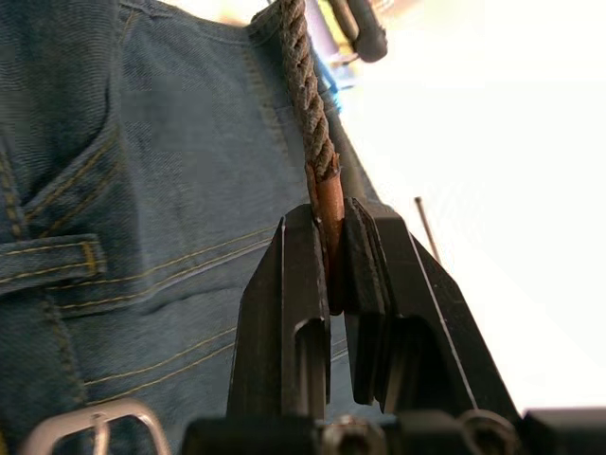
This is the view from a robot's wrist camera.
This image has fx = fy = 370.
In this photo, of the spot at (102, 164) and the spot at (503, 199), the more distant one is the spot at (503, 199).
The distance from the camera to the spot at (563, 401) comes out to 51 centimeters.
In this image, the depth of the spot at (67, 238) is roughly 12 centimeters.
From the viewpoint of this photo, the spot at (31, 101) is 13 centimeters away.
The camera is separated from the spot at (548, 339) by 53 centimeters.
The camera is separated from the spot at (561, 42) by 54 centimeters.
